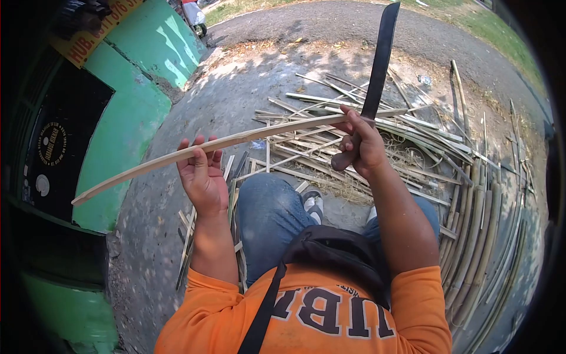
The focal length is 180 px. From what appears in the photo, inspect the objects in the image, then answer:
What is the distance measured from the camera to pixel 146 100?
1176 mm

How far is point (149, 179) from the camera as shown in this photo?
1.15 metres

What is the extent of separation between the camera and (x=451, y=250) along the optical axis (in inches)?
21.27

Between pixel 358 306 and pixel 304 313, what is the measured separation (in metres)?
0.09

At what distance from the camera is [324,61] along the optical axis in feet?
3.64

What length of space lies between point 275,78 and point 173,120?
96.2cm

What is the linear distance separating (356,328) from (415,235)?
18.4 cm

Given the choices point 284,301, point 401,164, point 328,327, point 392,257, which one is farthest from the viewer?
point 401,164

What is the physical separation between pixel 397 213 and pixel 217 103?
53.22 inches

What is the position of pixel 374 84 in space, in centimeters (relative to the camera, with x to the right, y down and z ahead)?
(17.2, -18.4, 28.0)

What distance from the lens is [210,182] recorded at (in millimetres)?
268

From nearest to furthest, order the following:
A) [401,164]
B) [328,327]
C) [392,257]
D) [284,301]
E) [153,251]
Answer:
1. [328,327]
2. [284,301]
3. [392,257]
4. [401,164]
5. [153,251]

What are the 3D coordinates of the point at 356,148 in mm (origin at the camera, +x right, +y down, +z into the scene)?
(138, -61, 321)

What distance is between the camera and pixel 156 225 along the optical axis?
99.3 cm

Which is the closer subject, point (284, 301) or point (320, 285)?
point (284, 301)

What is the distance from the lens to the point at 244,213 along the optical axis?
0.44 m

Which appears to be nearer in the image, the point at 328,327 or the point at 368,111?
the point at 328,327

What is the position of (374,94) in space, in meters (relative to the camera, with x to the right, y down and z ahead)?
(0.171, -0.161, 0.284)

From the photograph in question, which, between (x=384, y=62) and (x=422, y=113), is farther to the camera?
(x=422, y=113)

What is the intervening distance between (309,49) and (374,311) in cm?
160.3

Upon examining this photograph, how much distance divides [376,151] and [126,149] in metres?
1.73

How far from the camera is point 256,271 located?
0.44m

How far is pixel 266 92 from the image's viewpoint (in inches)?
45.08
